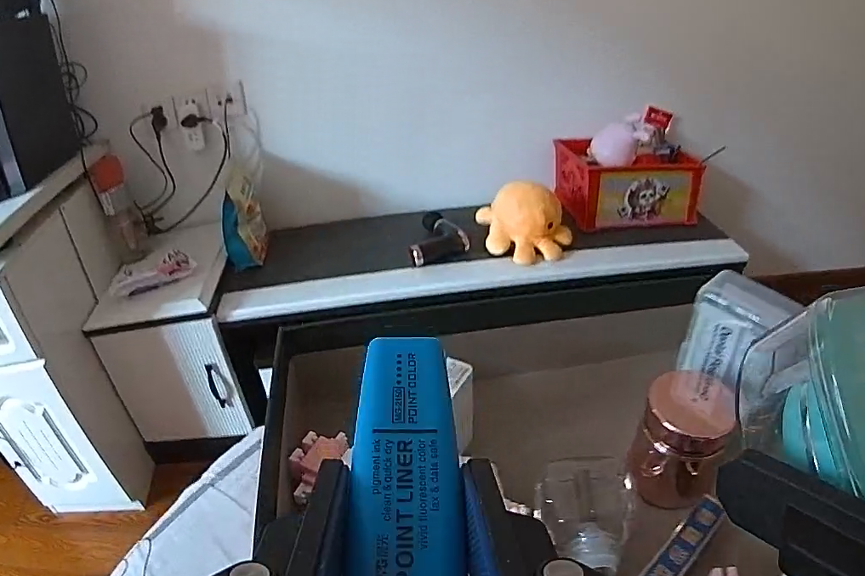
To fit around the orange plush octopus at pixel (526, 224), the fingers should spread 17.4 cm.
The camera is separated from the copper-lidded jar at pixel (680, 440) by 19.9 cm.
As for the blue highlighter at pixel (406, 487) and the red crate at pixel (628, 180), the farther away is the red crate.
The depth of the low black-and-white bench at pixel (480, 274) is 100.7 cm.
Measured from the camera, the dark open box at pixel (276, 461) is 22.1 cm away.
